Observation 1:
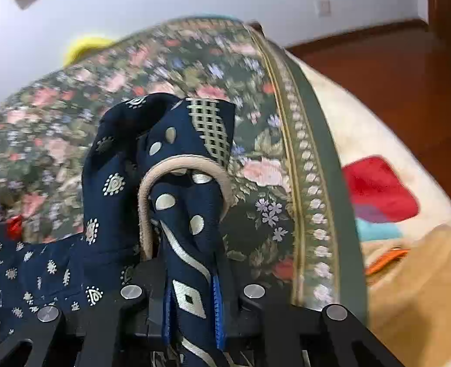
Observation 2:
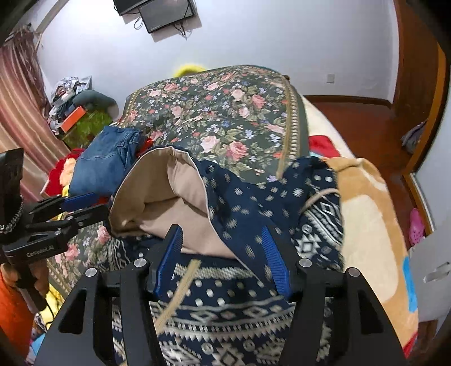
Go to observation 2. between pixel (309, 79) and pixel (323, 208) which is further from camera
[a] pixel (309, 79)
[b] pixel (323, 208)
a
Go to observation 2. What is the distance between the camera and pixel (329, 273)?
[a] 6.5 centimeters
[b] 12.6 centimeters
a
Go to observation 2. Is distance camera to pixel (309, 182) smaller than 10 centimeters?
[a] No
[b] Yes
a
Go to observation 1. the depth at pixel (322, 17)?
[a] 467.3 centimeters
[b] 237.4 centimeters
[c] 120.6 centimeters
c
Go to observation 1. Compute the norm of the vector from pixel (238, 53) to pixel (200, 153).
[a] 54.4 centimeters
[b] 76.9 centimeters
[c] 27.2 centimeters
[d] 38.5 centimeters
d
